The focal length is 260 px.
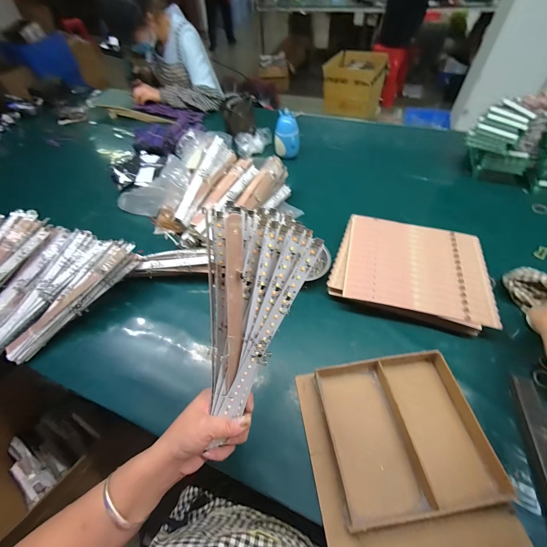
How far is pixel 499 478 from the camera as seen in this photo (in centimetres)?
36.3

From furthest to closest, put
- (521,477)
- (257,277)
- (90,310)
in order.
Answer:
(90,310) → (521,477) → (257,277)

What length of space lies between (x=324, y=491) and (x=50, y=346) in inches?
22.17

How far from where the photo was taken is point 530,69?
60.98 inches

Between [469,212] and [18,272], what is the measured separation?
1126 mm

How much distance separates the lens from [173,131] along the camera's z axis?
0.954 metres

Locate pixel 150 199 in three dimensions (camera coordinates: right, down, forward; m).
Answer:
(-0.364, -0.218, 0.780)

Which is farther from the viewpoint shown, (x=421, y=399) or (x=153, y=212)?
(x=153, y=212)

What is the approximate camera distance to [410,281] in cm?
54.2

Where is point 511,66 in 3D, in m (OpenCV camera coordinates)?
(1.435, -1.250, 1.590)

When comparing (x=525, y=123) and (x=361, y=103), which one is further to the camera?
(x=361, y=103)

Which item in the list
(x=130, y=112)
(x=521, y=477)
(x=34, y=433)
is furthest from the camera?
(x=130, y=112)

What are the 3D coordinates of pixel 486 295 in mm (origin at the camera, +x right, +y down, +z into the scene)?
(415, 42, 516)

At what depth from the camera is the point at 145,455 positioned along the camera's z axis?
0.982 feet

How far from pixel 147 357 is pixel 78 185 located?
93.7cm

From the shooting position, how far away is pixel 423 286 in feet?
1.756

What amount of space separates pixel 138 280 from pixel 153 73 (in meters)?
1.284

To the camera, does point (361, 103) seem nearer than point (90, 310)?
No

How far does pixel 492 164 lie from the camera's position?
0.769 m

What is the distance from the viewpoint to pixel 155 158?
3.150 feet

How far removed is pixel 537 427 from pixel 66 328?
0.843 metres

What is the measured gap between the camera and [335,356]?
1.647 feet

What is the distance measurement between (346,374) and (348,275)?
201 mm
